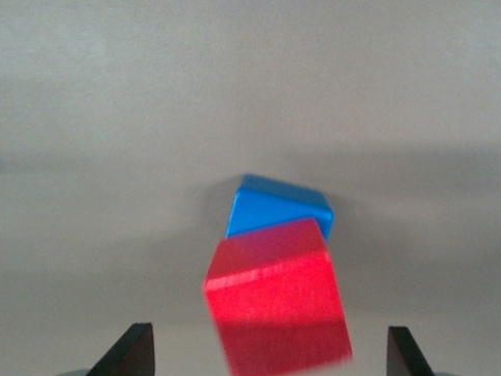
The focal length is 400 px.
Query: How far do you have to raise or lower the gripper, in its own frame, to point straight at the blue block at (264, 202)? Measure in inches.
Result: up: 2.0
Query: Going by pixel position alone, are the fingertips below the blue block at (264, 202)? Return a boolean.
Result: True
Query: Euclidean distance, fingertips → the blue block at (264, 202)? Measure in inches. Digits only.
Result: 2.4
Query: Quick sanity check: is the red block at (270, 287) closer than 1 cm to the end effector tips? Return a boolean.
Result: False
